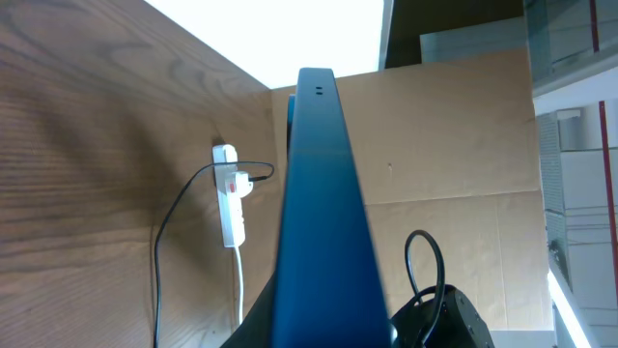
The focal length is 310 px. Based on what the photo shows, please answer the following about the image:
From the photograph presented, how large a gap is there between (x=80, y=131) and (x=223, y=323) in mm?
432

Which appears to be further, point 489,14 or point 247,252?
point 489,14

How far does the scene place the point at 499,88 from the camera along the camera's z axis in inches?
34.63

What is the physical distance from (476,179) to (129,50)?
2.959ft

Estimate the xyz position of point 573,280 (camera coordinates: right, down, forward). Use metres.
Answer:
(2.399, 0.972, 2.844)

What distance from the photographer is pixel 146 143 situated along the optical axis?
443 millimetres

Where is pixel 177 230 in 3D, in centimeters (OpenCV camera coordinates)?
(-21.1, 8.8, 49.1)

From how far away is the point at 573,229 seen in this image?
2.82 metres

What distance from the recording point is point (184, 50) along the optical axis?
1.869ft

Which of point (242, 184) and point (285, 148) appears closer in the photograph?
point (242, 184)

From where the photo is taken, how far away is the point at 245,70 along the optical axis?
84.6 centimetres

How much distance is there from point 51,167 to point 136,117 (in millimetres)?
145

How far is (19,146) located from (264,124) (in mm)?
704

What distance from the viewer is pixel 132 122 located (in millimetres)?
422

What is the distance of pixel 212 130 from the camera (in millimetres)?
644

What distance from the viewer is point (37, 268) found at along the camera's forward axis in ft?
0.93

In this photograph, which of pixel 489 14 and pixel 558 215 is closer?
pixel 489 14
